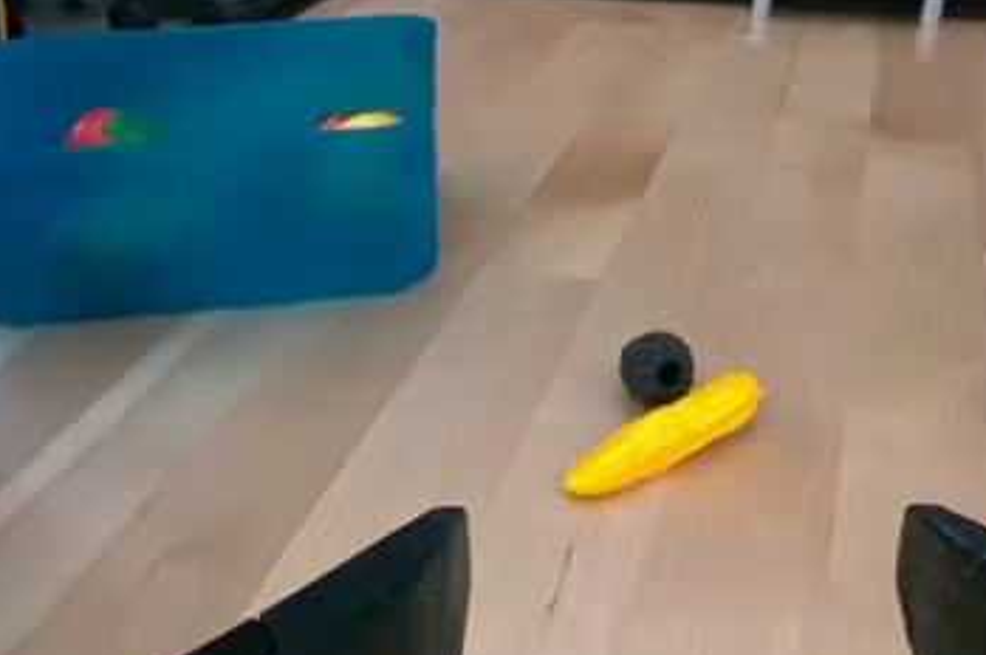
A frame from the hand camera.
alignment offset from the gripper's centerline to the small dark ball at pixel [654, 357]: right by 10 mm / down by 26 mm
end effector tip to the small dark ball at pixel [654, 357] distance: 167 mm
